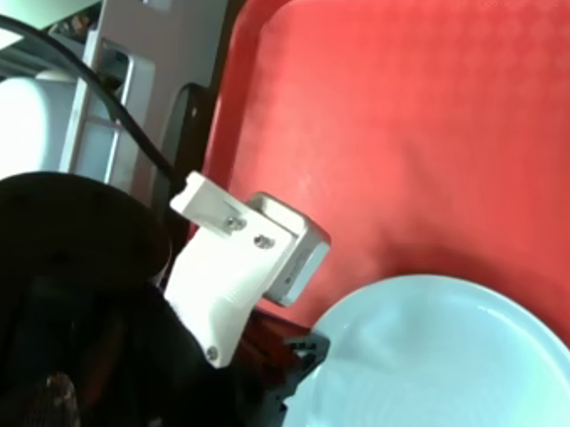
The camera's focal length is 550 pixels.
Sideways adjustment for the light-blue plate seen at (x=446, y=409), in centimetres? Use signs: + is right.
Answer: +6.0
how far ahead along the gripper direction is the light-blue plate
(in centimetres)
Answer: 15.9
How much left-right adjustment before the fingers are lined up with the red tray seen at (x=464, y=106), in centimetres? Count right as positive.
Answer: +7.4
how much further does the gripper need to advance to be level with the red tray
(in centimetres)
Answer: 25.0
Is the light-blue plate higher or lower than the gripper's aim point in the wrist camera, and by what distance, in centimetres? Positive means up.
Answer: -16.4
